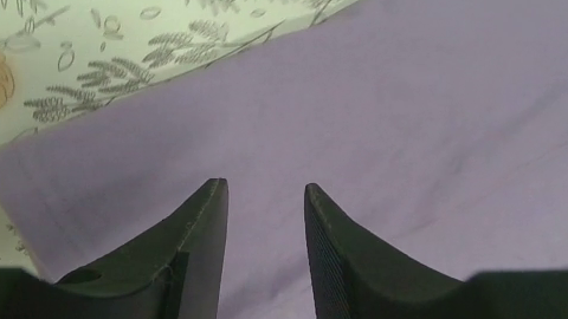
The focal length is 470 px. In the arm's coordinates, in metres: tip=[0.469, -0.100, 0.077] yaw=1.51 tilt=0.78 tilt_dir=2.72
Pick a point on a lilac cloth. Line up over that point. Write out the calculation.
Lilac cloth: at (469, 108)
Spot straight below the gripper: (214, 152)
Error right in the image ≈ 0.142 m
Error up in the image ≈ 0.017 m
Image right, in the arm's axes = (cos(yaw), sin(yaw)) = (cos(1.51), sin(1.51)) = (0.061, 0.998)
Image up, in the arm's axes = (-sin(yaw), cos(yaw)) = (-0.998, 0.061)
Move = error right * image right + error up * image up = 0.142 * (0.061, 0.998) + 0.017 * (-0.998, 0.061) = (-0.008, 0.143) m
New position = tip + move = (0.469, -0.100) + (-0.008, 0.143) = (0.461, 0.043) m
Length of the move = sqrt((-0.008)^2 + 0.143^2) = 0.143 m
Lined up to begin with (within 0.02 m)? 0.143 >= 0.02, so no
